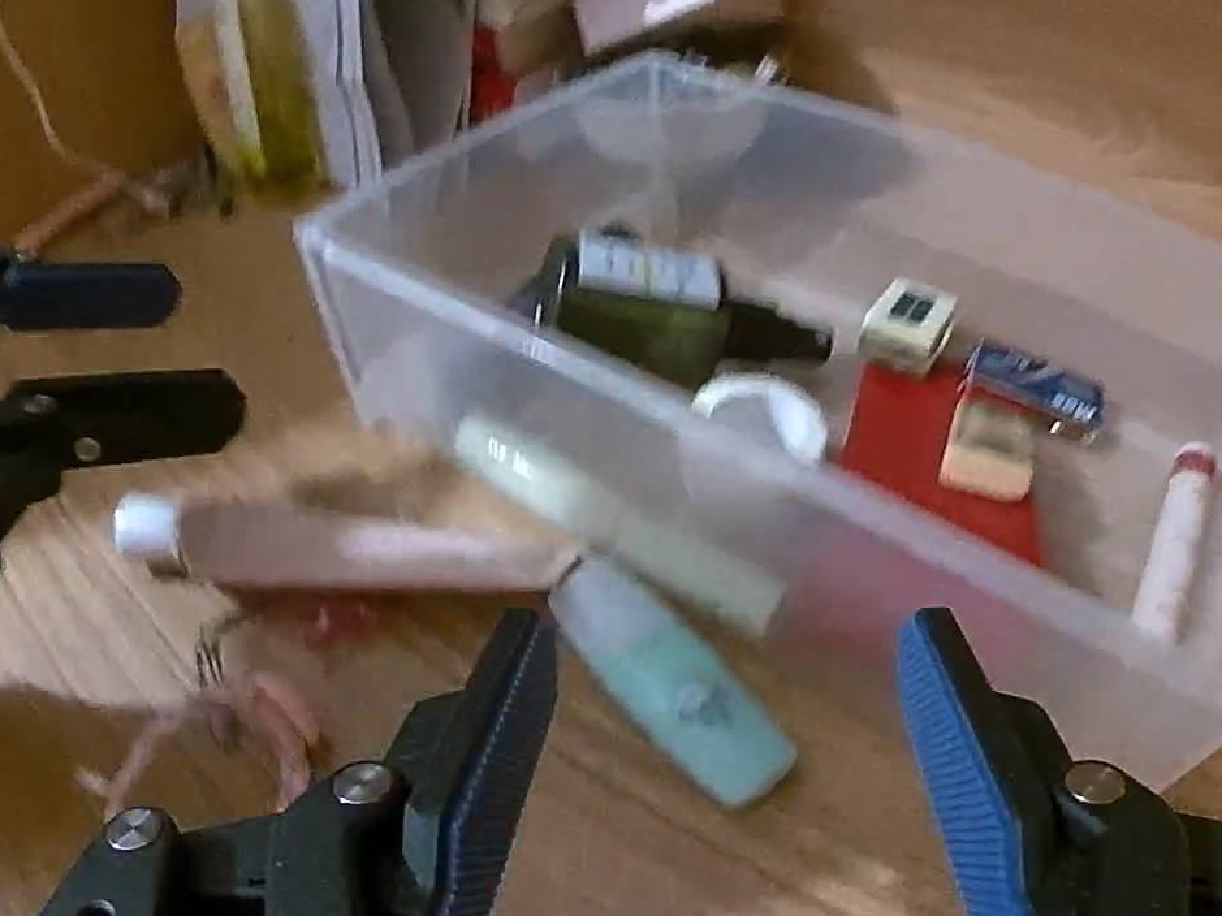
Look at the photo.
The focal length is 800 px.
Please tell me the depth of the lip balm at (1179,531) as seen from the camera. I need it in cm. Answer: About 20.5 cm from the camera.
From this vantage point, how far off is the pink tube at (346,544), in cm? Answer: Maybe 19.8 cm.
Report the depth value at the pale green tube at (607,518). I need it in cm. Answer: Close to 20.1 cm.
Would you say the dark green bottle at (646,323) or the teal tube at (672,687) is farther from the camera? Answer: The dark green bottle is the more distant one.
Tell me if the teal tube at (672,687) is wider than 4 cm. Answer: No.
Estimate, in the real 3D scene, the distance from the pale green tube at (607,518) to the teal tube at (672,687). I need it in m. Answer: Roughly 0.048 m.
